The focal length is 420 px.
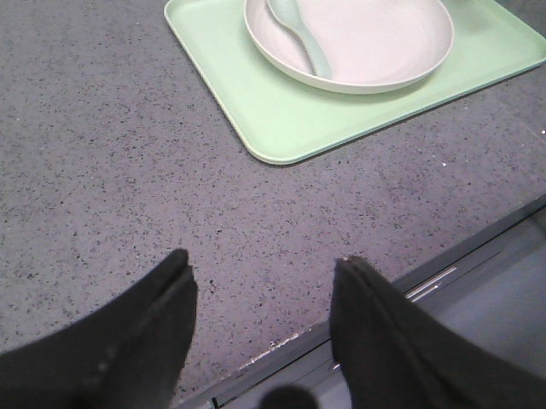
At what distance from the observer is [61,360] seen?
66 mm

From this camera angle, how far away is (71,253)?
31.5 centimetres

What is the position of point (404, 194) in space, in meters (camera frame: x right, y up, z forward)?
(0.113, -0.008, 0.362)

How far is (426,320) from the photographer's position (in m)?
0.083

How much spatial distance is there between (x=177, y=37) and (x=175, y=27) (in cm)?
1.1

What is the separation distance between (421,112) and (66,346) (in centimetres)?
40.8

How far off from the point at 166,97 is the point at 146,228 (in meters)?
0.146

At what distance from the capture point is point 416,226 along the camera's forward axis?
34.5 centimetres

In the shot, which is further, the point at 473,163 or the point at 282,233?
the point at 473,163

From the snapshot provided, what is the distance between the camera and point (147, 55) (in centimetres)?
44.5

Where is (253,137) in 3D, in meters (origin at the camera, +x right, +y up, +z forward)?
(-0.018, 0.044, 0.385)

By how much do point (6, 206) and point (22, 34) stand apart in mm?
224

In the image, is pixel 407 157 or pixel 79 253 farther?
pixel 407 157

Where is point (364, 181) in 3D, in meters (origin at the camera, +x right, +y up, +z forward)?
(0.080, 0.003, 0.367)

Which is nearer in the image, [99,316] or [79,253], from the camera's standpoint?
[99,316]

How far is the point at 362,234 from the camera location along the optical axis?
0.338 metres

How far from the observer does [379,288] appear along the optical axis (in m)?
0.096

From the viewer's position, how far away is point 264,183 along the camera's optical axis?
36.1 cm

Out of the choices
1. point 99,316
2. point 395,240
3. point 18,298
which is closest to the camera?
point 99,316

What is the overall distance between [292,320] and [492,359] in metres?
0.235

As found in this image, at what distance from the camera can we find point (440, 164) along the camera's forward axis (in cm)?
38.3

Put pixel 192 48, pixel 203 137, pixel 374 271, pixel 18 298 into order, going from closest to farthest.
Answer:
pixel 374 271 < pixel 18 298 < pixel 203 137 < pixel 192 48

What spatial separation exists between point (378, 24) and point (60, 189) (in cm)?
38.1
